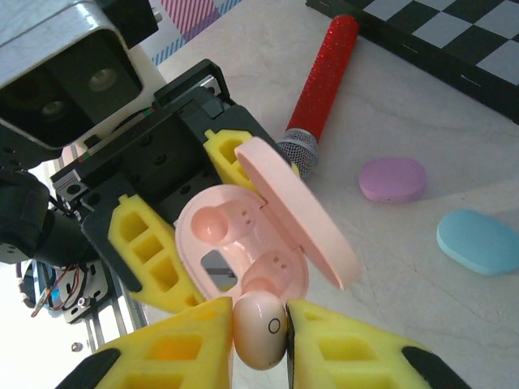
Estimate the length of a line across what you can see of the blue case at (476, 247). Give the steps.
Real span: about 4.4 cm
Edges: (467, 266), (493, 218)
Span in pixels = sqrt((493 - 467)^2 + (266 - 218)^2) = 55 px
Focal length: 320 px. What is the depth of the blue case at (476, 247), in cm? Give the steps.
Distance = focal length * real span / span in pixels = 320 * 4.4 / 55 = 25.6 cm
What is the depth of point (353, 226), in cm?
31.4
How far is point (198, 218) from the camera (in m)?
0.126
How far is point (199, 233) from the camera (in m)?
0.125
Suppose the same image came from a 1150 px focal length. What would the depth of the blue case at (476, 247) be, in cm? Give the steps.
Distance = focal length * real span / span in pixels = 1150 * 4.4 / 55 = 92.0 cm
